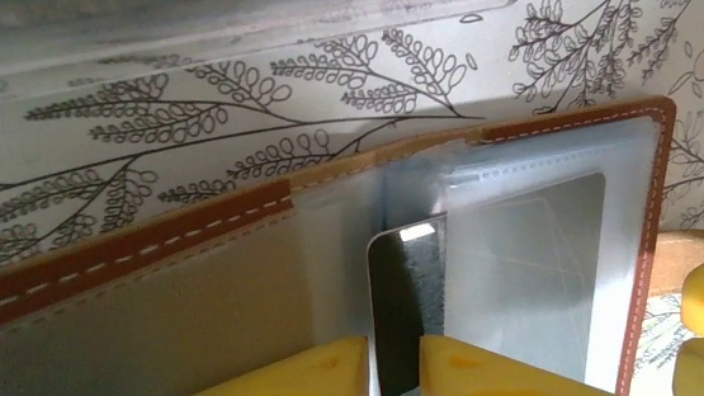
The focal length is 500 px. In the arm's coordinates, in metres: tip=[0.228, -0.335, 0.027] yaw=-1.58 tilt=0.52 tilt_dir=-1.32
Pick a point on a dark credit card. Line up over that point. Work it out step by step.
Dark credit card: pixel (402, 303)
Going straight down, the gripper lands at: (391, 350)
Error right in the picture: about 0.004 m
Error up in the picture: about 0.009 m
Picture right, in the arm's axes = (cos(yaw), sin(yaw)) = (cos(-1.58), sin(-1.58)) = (-0.009, -1.000)
Picture up, in the arm's axes = (-sin(yaw), cos(yaw)) = (1.000, -0.009)
Move = error right * picture right + error up * picture up = 0.004 * (-0.009, -1.000) + 0.009 * (1.000, -0.009) = (0.009, -0.004) m
New position = tip + move = (0.228, -0.335) + (0.009, -0.004) = (0.237, -0.339) m
Distance to move = sqrt(0.009^2 + (-0.004)^2) = 0.010 m
Lined up to begin with (within 0.02 m)? 0.010 < 0.02, so yes
